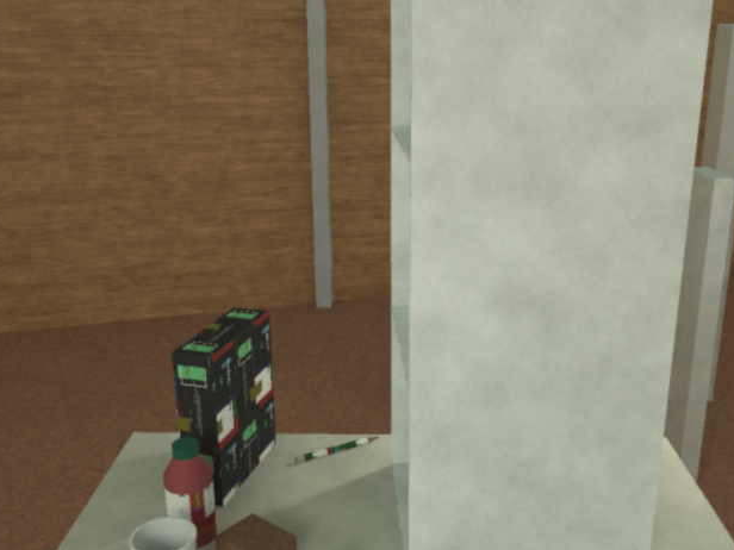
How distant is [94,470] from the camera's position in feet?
8.268

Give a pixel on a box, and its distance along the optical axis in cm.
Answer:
(255, 542), 87.7 cm

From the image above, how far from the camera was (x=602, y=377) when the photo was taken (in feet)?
2.528

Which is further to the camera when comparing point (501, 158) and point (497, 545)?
point (497, 545)

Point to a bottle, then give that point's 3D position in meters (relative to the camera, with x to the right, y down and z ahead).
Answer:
(191, 489), at (-0.198, 0.242, 0.892)

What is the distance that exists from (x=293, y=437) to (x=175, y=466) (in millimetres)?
288

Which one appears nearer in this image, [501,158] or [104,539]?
[501,158]

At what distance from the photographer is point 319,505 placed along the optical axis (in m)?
0.995

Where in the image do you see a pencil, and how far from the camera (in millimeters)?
[334, 449], 1113 millimeters

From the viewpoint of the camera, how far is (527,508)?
811mm

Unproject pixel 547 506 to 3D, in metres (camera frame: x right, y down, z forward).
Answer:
(0.184, 0.237, 0.812)

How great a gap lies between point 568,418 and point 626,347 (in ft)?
0.295

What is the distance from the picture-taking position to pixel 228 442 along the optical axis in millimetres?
991

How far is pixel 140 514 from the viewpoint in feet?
3.214

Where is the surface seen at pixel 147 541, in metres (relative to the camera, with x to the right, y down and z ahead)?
(-0.231, 0.280, 0.834)

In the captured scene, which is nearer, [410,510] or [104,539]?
[410,510]

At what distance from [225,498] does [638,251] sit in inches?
23.08

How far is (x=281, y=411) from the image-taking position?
9.508 feet

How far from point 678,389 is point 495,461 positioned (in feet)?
5.520

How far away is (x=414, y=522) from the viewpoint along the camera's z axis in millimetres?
811
